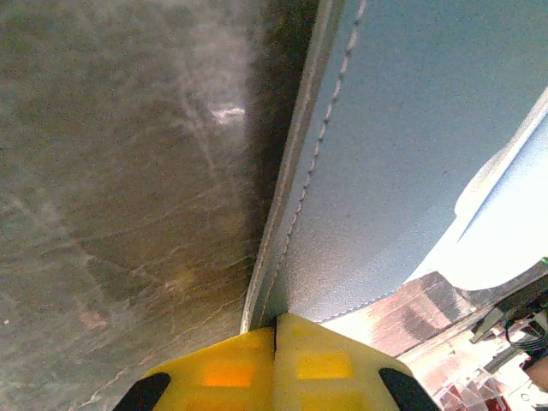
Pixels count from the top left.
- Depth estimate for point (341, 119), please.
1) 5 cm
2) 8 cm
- 1
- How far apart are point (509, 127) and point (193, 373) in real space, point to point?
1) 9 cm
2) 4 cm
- 1
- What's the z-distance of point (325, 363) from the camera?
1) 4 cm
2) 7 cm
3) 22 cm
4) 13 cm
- 2
